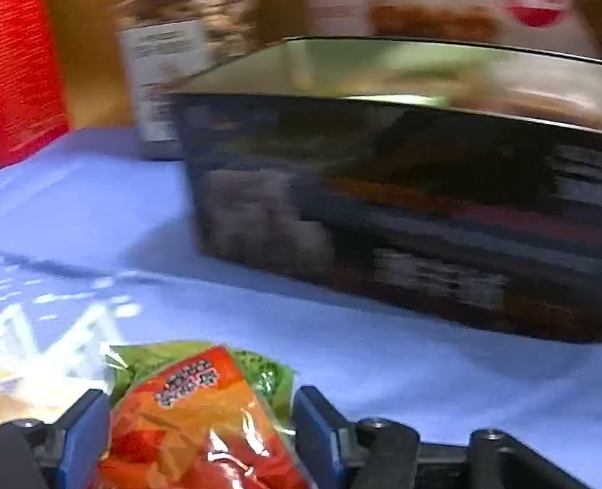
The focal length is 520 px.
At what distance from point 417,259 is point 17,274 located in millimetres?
200

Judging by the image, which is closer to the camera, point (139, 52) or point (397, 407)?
point (397, 407)

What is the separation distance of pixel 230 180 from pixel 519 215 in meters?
0.121

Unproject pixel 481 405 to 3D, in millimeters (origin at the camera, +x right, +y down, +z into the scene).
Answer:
(60, 50, 158)

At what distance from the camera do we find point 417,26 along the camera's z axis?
298mm

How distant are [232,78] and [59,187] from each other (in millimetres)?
163

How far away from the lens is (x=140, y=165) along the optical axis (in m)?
0.379

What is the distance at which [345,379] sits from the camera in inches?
6.77

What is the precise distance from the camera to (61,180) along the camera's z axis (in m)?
0.356

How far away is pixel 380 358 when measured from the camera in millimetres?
177

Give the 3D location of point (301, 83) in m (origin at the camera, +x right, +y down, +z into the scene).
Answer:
(0.002, -0.100, 0.317)

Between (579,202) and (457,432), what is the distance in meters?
0.081

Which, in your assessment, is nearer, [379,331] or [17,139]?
[379,331]

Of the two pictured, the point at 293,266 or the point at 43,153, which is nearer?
the point at 293,266

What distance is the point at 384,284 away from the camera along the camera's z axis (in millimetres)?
208

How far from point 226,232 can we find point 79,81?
35.2 cm

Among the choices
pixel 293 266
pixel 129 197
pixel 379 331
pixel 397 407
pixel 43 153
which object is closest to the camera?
pixel 397 407

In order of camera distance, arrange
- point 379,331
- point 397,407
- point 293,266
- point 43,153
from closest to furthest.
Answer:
point 397,407
point 379,331
point 293,266
point 43,153

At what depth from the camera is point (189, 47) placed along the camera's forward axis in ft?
1.121

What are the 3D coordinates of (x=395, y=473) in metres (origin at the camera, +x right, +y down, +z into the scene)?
(0.016, 0.036, 0.077)

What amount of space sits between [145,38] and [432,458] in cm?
34.3

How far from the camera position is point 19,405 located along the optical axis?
6.64 inches

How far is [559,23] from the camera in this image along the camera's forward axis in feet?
0.846
